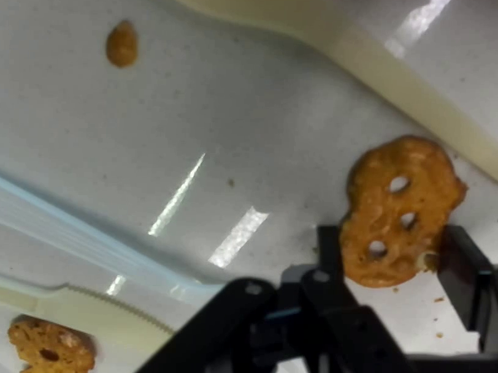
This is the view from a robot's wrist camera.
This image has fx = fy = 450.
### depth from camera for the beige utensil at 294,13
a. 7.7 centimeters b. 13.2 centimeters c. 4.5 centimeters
b

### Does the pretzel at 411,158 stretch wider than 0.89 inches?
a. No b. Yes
b

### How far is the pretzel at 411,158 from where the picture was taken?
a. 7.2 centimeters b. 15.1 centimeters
b

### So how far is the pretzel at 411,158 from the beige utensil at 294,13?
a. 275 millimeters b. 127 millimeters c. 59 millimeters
c

